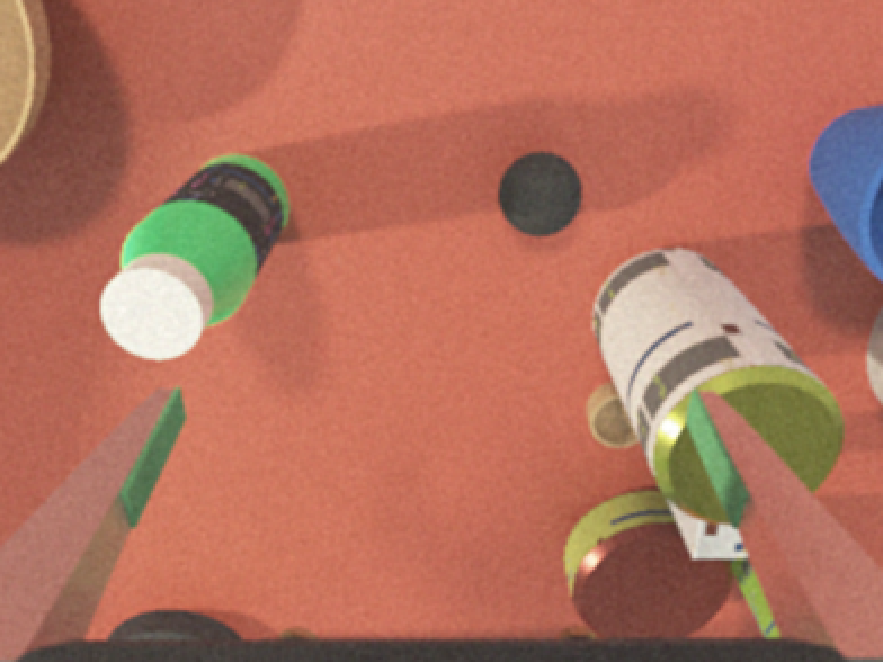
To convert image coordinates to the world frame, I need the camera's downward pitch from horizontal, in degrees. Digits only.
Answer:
64
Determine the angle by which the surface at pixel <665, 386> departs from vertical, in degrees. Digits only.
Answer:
0
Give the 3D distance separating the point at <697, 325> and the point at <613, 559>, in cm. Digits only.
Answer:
16.2
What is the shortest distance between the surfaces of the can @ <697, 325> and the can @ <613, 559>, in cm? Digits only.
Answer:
7.0
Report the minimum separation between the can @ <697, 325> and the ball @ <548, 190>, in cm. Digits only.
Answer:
3.8
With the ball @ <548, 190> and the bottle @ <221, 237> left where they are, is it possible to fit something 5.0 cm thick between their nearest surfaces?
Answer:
Yep
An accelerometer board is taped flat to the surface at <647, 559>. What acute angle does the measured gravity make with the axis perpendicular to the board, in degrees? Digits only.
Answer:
0
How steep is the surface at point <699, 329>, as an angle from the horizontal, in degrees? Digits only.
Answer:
90
